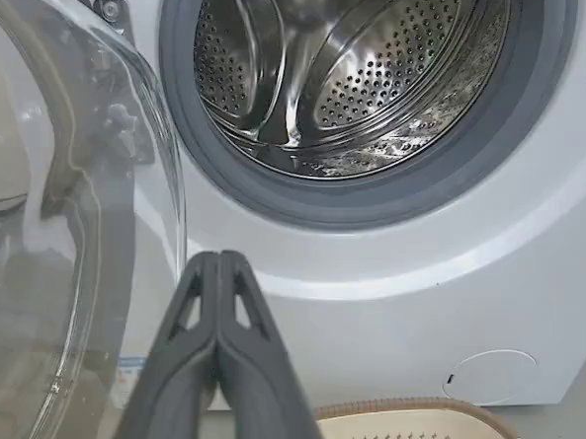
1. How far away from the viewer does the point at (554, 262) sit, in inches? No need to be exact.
21 in
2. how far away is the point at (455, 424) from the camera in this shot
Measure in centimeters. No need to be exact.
53 cm
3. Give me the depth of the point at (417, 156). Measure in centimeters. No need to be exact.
51 cm
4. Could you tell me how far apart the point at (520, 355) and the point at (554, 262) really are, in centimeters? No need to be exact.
14 cm
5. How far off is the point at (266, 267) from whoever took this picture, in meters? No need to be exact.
0.52 m
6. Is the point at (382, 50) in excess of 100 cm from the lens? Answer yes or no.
No
